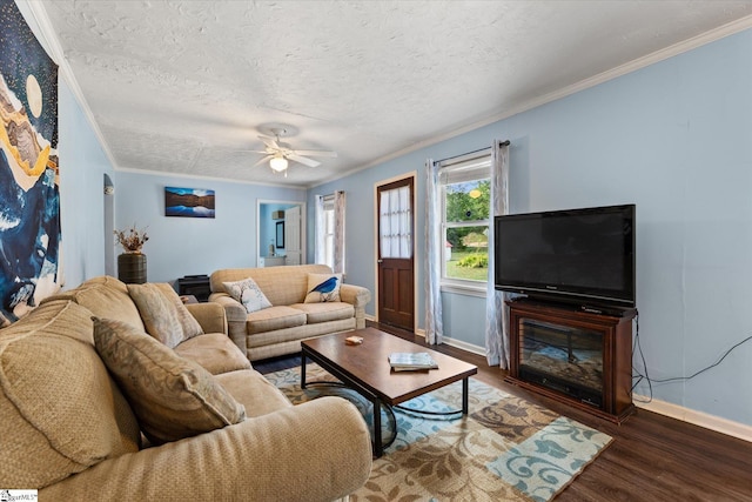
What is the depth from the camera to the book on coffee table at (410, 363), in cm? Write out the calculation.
Opposite edges: (388, 363), (436, 362)
Physical span across the line of sight ≈ 30.4 cm
Span in pixels = √((436 − 388)² + (363 − 362)²) = 48 px
Focal length ≈ 320 px
Distance from the camera = focal length × physical span ÷ span in pixels = 320 × 30.4 ÷ 48 = 202.7 cm
